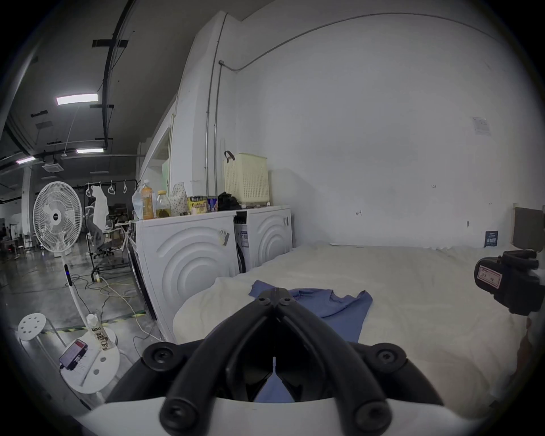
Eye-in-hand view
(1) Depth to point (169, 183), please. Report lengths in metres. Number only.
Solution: 2.12
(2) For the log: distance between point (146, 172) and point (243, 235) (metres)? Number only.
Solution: 4.70
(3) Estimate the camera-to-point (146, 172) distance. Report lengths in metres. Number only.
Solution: 3.72
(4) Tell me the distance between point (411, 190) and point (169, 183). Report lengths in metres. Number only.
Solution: 2.91
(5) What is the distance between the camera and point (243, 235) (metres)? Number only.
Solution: 1.05
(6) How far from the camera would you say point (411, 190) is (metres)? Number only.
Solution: 0.91
